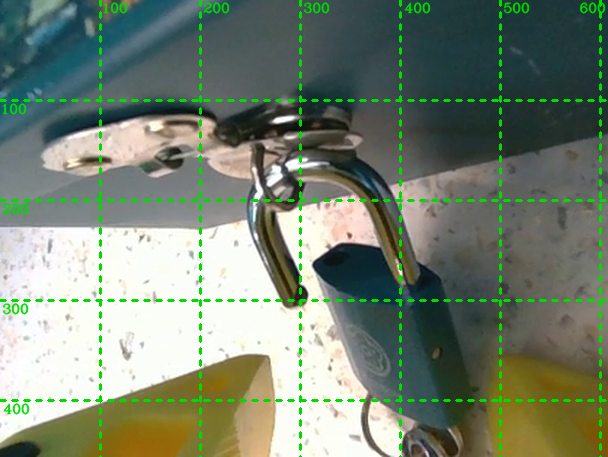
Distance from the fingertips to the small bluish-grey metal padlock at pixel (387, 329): 1.6 cm.
